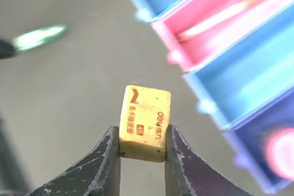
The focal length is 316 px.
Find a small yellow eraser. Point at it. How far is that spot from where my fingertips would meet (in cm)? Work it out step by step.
Where the fingertips would meet: at (144, 133), depth ≈ 14.9 cm
Small yellow eraser: at (145, 122), depth ≈ 14.1 cm
Forward = object depth − fingertip depth = 14.1 − 14.9 = -0.8 cm
Right of the fingertips ≈ 0.1 cm
Down from the fingertips ≈ -0.6 cm
Distance = √(forward² + right² + down²) = √((-0.8)² + 0.1² + (-0.6)²) = 1.0 cm
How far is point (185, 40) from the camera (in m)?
0.428
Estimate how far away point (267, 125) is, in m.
0.389
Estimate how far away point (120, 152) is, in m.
0.134
